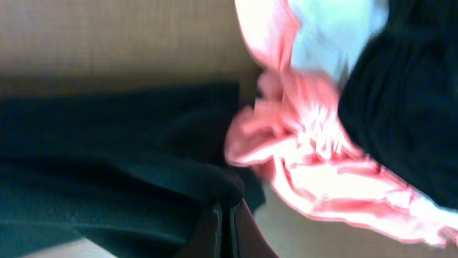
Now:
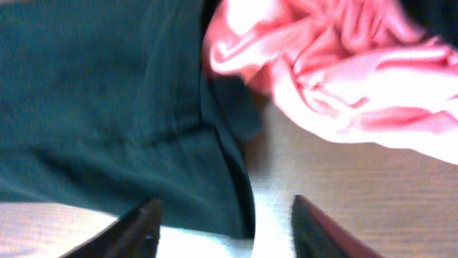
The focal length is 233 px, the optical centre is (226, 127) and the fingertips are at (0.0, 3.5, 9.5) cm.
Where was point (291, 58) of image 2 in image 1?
[283, 158]
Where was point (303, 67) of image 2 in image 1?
[291, 165]
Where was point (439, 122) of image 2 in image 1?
[381, 209]
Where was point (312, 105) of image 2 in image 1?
[297, 191]
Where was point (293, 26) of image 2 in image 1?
[283, 139]
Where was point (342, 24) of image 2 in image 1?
[315, 141]
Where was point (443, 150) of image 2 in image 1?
[386, 229]
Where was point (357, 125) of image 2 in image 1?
[328, 207]
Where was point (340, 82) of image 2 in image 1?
[315, 178]
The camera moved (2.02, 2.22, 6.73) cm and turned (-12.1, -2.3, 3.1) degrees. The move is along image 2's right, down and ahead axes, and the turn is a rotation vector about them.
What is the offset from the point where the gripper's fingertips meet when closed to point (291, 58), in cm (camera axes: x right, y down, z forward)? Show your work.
In image 1: (283, 158)
Lens distortion: small
Corrected for the turn = (283, 158) rotated by (12.1, 2.3, -3.1) degrees = (293, 105)
Disparity in y = 105 - 58 = 47 px
Pixels from centre = 105 - 127 = -22 px
Depth = (focal length × move down - pixels from centre × move ahead) / disparity = (233 × 2.22 - (-22) × 6.73) / 47 = (517.26 - (-148.06)) / 47 = 665.32 / 47 = 14.2 cm
Right of the camera = (x - centre x) × depth / focal length = (291 - 226) × 14.2 / 233 = 4.0 cm
Down from the camera = (y - centre y) × depth / focal length = (58 - 127) × 14.2 / 233 = -4.2 cm
Offset = (right, down, depth) - fingertips = (4.0, -4.2, 14.2) - (0.0, 3.5, 9.5) = (4.0, -7.7, 4.7) cm
Would the fingertips close on that exact spot? no
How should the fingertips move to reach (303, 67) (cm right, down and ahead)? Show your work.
In image 1: (291, 165)
Lens distortion: small
Corrected for the turn = (291, 165) rotated by (12.1, 2.3, -3.1) degrees = (301, 112)
Disparity in y = 112 - 67 = 45 px
Pixels from centre = 112 - 127 = -15 px
Depth = (focal length × move down - pixels from centre × move ahead) / disparity = (233 × 2.22 - (-15) × 6.73) / 45 = (517.26 - (-100.95)) / 45 = 618.21 / 45 = 13.7 cm
Right of the camera = (x - centre x) × depth / focal length = (303 - 226) × 13.7 / 233 = 4.5 cm
Down from the camera = (y - centre y) × depth / focal length = (67 - 127) × 13.7 / 233 = -3.5 cm
Offset = (right, down, depth) - fingertips = (4.5, -3.5, 13.7) - (0.0, 3.5, 9.5) = (4.5, -7.0, 4.2) cm
Would the fingertips close on that exact spot? no
